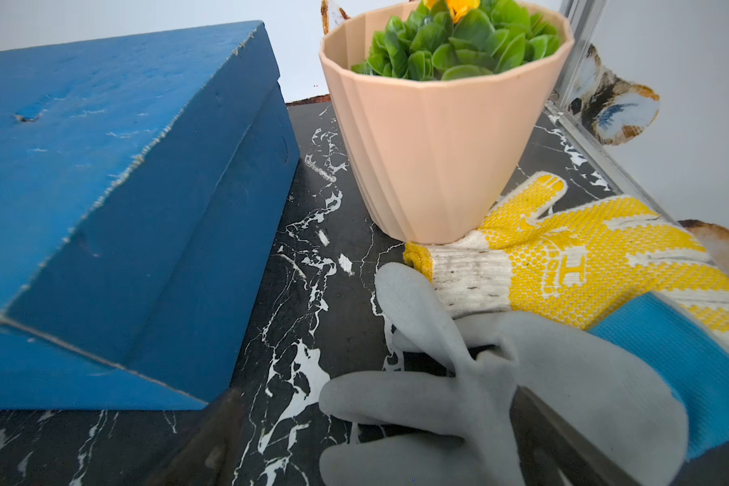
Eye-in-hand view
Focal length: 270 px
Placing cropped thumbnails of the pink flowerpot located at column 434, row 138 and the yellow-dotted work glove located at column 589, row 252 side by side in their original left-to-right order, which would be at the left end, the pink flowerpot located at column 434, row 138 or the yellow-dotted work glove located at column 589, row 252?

the pink flowerpot

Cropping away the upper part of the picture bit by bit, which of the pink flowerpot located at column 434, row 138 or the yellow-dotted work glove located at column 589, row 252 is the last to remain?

the yellow-dotted work glove

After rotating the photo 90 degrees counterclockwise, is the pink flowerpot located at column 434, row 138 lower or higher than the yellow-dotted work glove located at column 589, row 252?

lower

